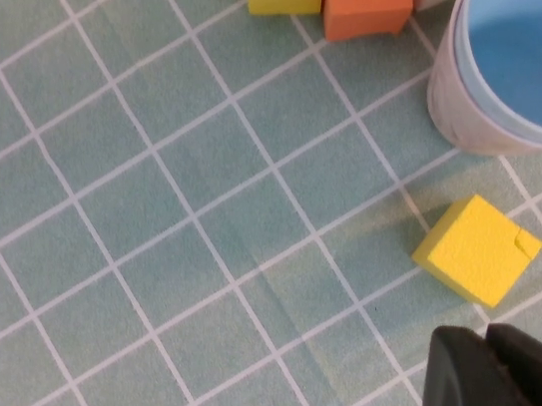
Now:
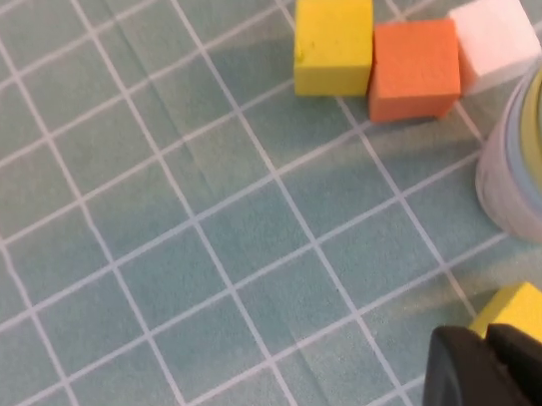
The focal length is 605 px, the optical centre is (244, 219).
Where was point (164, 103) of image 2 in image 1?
[114, 28]
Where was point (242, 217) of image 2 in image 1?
[200, 145]
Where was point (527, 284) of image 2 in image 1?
[478, 197]
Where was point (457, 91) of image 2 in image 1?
[410, 5]
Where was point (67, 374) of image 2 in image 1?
[34, 308]
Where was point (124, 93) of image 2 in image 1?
[72, 18]
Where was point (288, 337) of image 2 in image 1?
[251, 261]
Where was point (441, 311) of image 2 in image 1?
[396, 228]
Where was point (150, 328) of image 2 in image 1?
[114, 259]
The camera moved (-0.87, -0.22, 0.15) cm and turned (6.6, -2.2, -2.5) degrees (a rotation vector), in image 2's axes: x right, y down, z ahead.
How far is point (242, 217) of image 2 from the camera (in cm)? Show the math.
Same point in image 1: (200, 145)
Lens distortion: small
Corrected for the turn = (200, 145) rotated by (-6.6, 2.2, 2.5) degrees = (225, 214)
Disparity in x = 225 − 242 = -17 px
Pixels from centre = 225 − 244 = -19 px
Depth = (focal length × move right − pixels from centre × move ahead) ÷ disparity = (605 × (-0.87) − (-19) × 0.15) ÷ (-17) = (-526.35 − (-2.85)) ÷ (-17) = -523.5 ÷ (-17) = 30.8 cm
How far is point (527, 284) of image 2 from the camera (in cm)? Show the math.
Same point in image 1: (478, 197)
Lens distortion: small
Corrected for the turn = (478, 197) rotated by (-6.6, 2.2, 2.5) degrees = (505, 278)
Disparity in x = 505 − 527 = -22 px
Pixels from centre = 505 − 244 = 261 px
Depth = (focal length × move right − pixels from centre × move ahead) ÷ disparity = (605 × (-0.87) − 261 × 0.15) ÷ (-22) = (-526.35 − 39.15) ÷ (-22) = -565.5 ÷ (-22) = 25.7 cm
